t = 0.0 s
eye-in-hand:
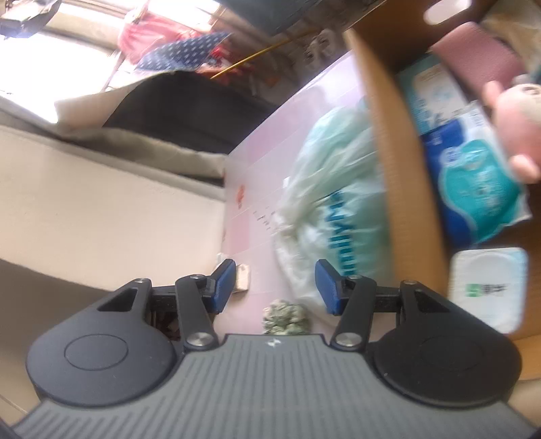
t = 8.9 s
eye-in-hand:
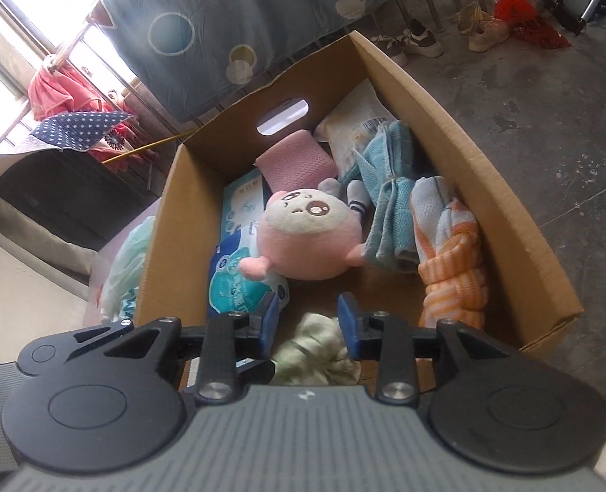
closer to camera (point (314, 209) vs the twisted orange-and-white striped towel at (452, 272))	The twisted orange-and-white striped towel at (452, 272)
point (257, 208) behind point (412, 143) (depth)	13.7 centimetres
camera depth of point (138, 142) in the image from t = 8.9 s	157.3 centimetres
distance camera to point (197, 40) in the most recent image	107.6 centimetres
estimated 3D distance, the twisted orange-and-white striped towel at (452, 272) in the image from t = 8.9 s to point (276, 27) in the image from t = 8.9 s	132.6 centimetres
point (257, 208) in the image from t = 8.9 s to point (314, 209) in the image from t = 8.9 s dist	14.3 centimetres
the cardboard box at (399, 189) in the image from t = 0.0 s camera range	17.4 centimetres
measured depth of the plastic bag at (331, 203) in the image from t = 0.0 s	25.4 centimetres
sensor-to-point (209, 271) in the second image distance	34.2 centimetres
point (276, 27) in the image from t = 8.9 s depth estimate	107.5 centimetres
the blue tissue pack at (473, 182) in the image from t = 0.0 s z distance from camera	17.1 centimetres
